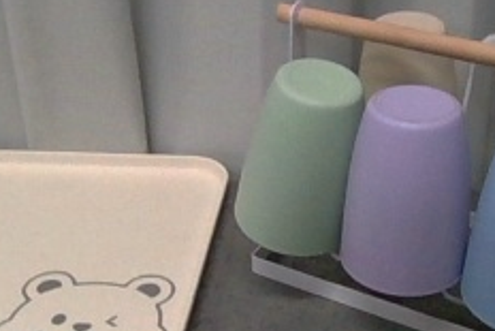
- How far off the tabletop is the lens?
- It's 35.3 cm up.
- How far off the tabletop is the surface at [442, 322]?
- Its height is 1.9 cm.
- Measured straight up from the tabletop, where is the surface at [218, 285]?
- Its height is 0.0 cm.
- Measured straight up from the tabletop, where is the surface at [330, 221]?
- It's 7.9 cm up.
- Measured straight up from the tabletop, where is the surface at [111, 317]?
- It's 0.0 cm up.
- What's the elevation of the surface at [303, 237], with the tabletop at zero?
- Its height is 6.6 cm.
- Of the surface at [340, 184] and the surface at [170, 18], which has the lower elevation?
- It's the surface at [340, 184].
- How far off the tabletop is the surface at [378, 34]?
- Its height is 16.8 cm.
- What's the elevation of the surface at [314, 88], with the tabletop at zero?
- It's 16.0 cm up.
